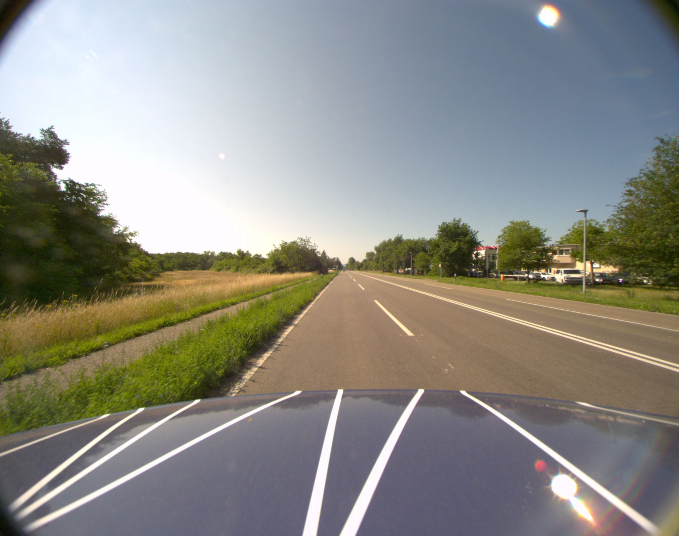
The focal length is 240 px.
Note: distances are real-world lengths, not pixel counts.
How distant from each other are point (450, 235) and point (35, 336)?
157 ft

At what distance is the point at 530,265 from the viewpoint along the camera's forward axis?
27.4 m

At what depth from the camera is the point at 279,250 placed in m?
72.6

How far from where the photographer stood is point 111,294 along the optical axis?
63.6 feet

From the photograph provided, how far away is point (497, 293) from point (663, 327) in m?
9.11

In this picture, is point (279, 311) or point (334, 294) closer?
point (279, 311)

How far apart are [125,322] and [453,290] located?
17.5 meters

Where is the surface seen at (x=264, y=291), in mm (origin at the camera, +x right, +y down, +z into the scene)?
(-5284, 1419, 16453)

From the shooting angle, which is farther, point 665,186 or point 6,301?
point 665,186

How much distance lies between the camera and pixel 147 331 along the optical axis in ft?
21.8

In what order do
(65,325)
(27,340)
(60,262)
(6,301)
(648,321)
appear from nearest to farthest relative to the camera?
1. (27,340)
2. (65,325)
3. (648,321)
4. (6,301)
5. (60,262)

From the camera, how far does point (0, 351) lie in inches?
175

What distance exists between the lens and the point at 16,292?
13139 mm

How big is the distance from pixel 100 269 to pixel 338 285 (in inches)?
989

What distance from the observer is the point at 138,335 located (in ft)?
20.9

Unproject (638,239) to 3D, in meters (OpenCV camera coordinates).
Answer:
(17.09, -1.79, 13.71)

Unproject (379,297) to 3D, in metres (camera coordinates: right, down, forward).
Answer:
(2.12, 1.49, 13.15)

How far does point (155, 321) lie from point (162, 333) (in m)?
1.50

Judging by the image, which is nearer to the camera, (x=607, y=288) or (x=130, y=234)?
(x=607, y=288)

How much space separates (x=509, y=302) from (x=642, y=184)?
42.6 feet

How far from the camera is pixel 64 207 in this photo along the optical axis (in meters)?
19.6

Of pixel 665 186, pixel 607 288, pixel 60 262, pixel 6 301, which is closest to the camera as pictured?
pixel 6 301

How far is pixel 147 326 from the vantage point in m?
6.83
